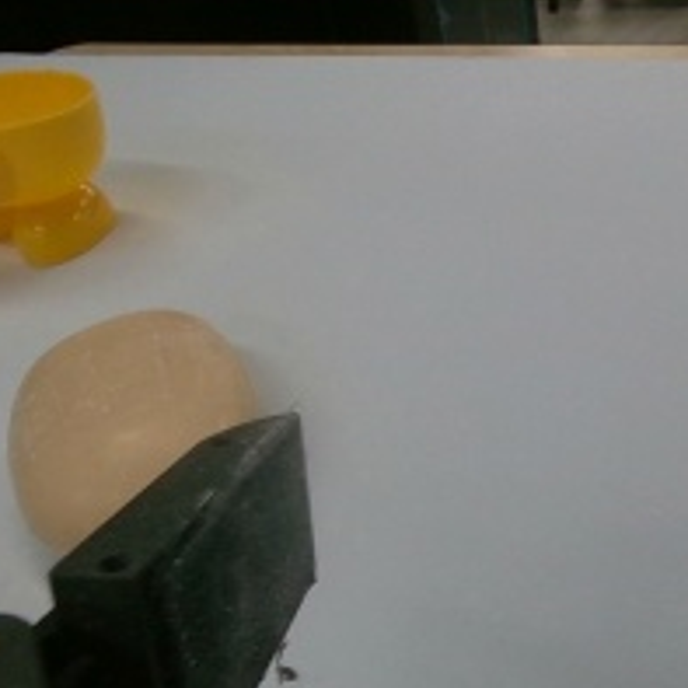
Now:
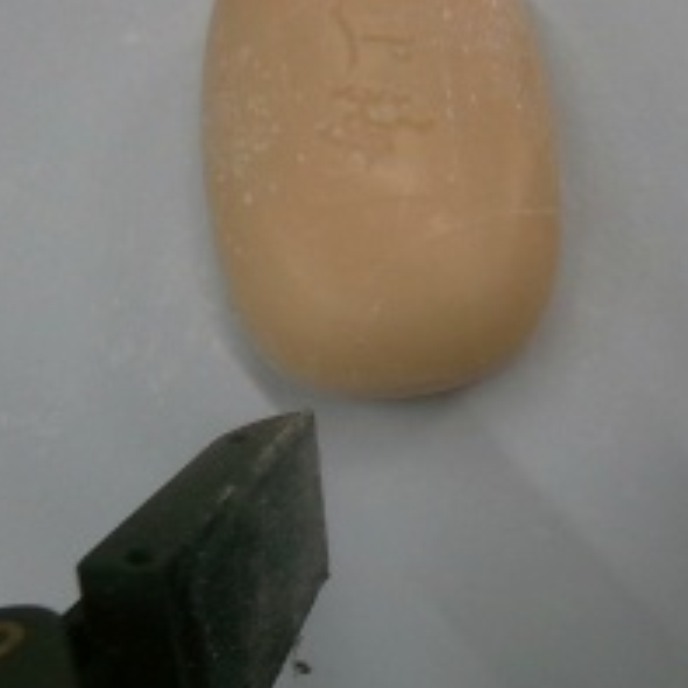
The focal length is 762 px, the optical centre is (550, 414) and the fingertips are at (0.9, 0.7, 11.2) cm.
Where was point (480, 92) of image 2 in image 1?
[185, 375]
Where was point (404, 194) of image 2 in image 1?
[136, 440]
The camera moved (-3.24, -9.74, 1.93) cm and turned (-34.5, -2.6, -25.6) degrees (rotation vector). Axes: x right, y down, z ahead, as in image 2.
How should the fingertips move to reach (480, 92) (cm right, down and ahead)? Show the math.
Same point in image 1: (185, 375)
Lens distortion: small
Without the rotation = (185, 375) rotated by (34.5, 2.6, 25.6) degrees = (305, -368)
Shift in y = -368 - 92 = -460 px
Pixels from centre = -368 - 414 = -782 px
Depth = (focal length * move down - pixels from centre * move ahead) / shift = (762 * (-9.74) - (-782) * 1.93) / (-460) = (-7421.88 - (-1509.26)) / (-460) = -5912.62 / (-460) = 12.9 cm
Right of the camera = (x - centre x) * depth / focal length = (480 - 550) * 12.9 / 762 = -1.2 cm
Down from the camera = (y - centre y) * depth / focal length = (92 - 414) * 12.9 / 762 = -5.5 cm
Offset = (right, down, depth) - fingertips = (-1.2, -5.5, 12.9) - (0.9, 0.7, 11.2) = (-2.1, -6.2, 1.7) cm
Would closing now pinch that exact spot? no
